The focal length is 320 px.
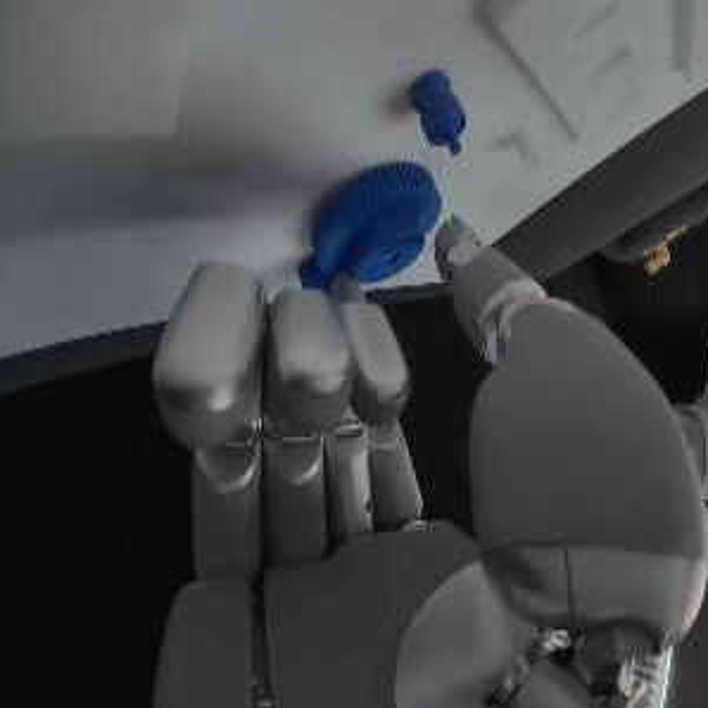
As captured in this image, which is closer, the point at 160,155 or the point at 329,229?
the point at 160,155

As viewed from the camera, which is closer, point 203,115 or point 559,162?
point 203,115

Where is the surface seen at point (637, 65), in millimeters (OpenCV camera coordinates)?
(109, -96, 74)

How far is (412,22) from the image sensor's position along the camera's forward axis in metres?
0.064

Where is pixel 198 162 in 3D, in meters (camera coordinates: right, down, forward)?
(-0.047, -0.043, 0.084)

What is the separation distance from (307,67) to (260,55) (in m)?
0.013

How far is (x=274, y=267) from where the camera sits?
6.15 inches

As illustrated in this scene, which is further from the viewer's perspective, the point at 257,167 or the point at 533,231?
the point at 533,231

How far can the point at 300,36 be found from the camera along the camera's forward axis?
6.1cm

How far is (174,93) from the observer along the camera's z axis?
0.061m

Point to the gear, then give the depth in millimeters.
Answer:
(369, 222), 121 millimeters

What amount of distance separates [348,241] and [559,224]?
26.8 centimetres

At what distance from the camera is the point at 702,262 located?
1.325 metres

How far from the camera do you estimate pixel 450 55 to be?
0.075m

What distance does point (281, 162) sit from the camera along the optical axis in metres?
0.098

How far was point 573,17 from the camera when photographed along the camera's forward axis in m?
0.058

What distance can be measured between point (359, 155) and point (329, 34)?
0.148 feet

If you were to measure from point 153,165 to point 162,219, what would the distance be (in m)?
0.022
